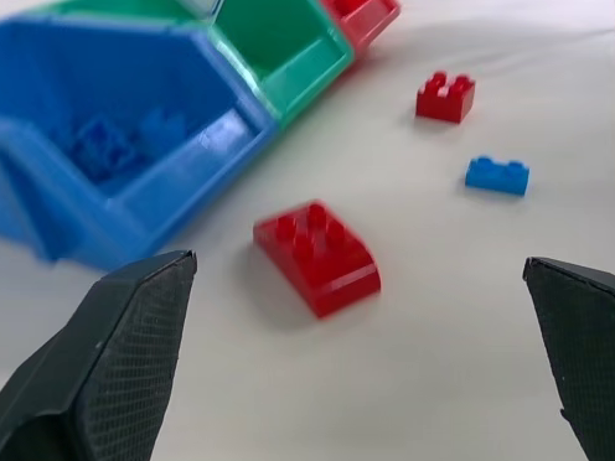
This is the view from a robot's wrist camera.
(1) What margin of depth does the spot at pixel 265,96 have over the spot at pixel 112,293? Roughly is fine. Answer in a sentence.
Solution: Subtracting the depth of the spot at pixel 112,293 from that of the spot at pixel 265,96 gives 20 cm.
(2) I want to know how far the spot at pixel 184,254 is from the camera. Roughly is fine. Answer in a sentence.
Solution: The spot at pixel 184,254 has a depth from the camera of 10 cm.
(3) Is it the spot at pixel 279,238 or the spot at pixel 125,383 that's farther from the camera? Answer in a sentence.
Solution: Checking the spot at pixel 279,238 against the spot at pixel 125,383, the farther from the camera turns out to be the spot at pixel 279,238.
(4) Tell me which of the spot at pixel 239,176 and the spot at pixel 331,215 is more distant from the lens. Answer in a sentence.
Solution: Of the two, the spot at pixel 239,176 and the spot at pixel 331,215, the farther is the spot at pixel 239,176.
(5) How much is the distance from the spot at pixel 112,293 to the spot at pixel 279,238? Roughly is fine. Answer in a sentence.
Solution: The direct distance between the spot at pixel 112,293 and the spot at pixel 279,238 works out to 14 cm.
